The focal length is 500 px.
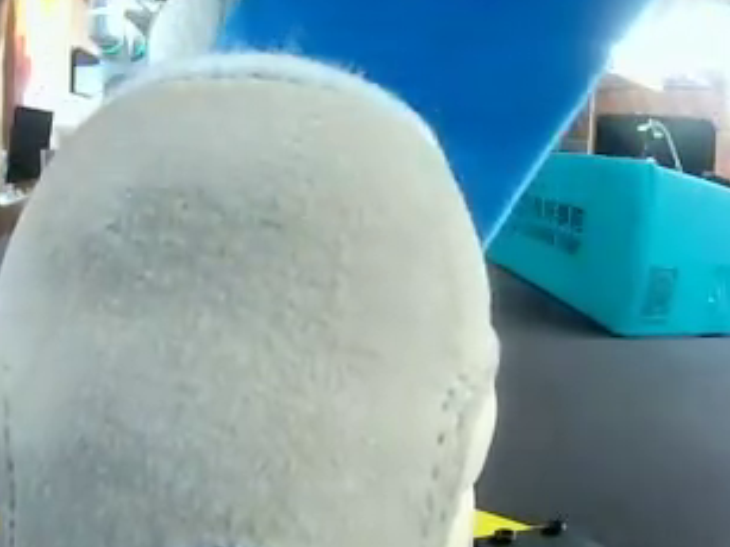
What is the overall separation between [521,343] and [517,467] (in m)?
0.158

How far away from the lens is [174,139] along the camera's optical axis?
5.3 centimetres

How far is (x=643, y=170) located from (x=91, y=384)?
0.413 metres

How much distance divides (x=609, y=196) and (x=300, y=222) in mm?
416

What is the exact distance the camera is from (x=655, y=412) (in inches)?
10.09

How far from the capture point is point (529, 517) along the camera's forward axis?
0.166 m

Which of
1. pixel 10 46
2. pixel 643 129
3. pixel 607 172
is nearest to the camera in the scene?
pixel 607 172

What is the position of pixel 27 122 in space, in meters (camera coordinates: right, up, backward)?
(-1.290, 0.643, -1.591)

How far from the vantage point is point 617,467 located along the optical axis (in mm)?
201

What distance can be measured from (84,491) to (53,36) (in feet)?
17.662

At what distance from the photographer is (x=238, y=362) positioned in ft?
0.165

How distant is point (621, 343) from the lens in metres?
0.366

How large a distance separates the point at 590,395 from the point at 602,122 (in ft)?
20.844

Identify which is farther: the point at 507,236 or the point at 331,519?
the point at 507,236

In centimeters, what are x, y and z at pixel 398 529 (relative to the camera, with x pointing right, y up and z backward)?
(0.5, -2.9, -5.3)

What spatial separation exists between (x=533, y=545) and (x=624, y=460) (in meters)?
0.166

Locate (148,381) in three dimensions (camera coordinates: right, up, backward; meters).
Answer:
(-0.022, -0.011, -0.048)

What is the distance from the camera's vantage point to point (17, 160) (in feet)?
5.123

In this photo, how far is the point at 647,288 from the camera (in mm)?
372

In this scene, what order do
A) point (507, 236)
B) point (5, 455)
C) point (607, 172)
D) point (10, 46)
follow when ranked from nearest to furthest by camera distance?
point (5, 455)
point (607, 172)
point (507, 236)
point (10, 46)

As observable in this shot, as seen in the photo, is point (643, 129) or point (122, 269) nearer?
point (122, 269)

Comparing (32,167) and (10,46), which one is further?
(10,46)

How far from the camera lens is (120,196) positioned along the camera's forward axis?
0.168 feet
